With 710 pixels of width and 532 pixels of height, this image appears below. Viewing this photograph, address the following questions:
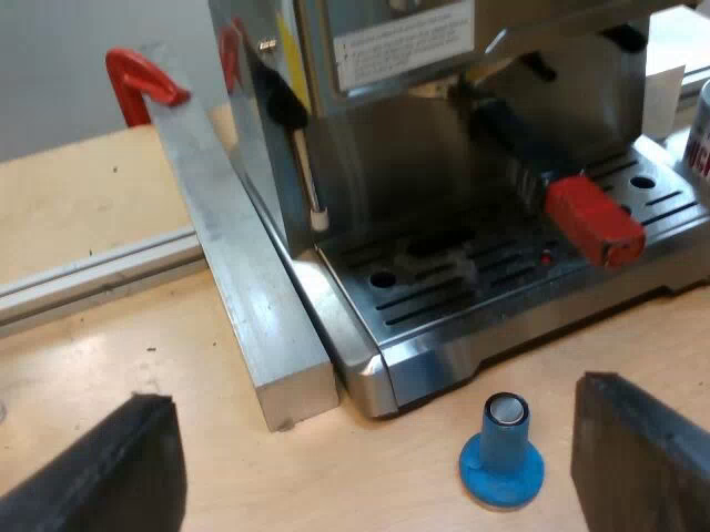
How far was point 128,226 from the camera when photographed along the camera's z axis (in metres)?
0.636

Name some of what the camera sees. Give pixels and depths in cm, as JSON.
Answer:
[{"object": "drip tray", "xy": [466, 333], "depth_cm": 43.6}]

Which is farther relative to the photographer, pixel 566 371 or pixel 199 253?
pixel 199 253

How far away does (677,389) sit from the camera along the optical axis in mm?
453

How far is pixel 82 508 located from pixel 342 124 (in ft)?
1.282

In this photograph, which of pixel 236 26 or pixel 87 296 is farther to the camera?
pixel 87 296

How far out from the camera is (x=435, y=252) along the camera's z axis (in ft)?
1.608

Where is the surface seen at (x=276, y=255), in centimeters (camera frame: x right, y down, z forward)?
(-6.6, -2.1, 51.1)

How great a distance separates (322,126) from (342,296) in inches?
4.56

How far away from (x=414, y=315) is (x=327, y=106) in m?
0.176

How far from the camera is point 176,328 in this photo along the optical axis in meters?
0.537

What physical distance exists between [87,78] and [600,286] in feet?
2.227

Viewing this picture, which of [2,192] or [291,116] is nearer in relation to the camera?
[291,116]

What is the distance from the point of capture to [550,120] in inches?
20.73

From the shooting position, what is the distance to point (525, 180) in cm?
32.0

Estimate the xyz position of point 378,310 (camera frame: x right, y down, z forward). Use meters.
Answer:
(0.010, 0.019, 0.452)

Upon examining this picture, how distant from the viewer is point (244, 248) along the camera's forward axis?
51.9 cm

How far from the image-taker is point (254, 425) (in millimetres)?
463
